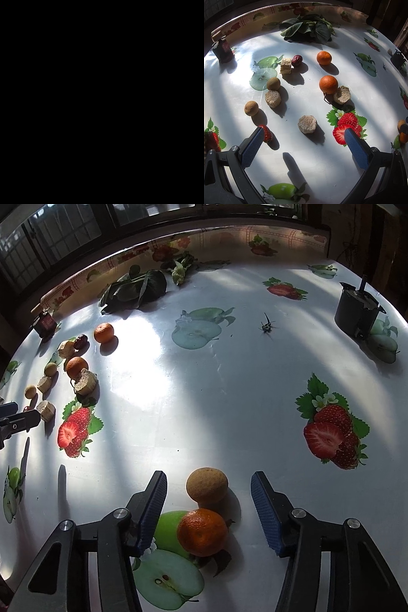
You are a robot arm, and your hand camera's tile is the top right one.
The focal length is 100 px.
What's the depth of the date at (x=297, y=60) in this frame? Round it.
0.18 meters.
The red fruit at (x=266, y=133) nearer to the lens than the spot at (x=341, y=39)? Write 1 for yes and 0 for no.
1
Is the tan chunk at (x=307, y=126) more distant from the camera than 0.3 meters? Write 1 for yes and 0 for no.
0
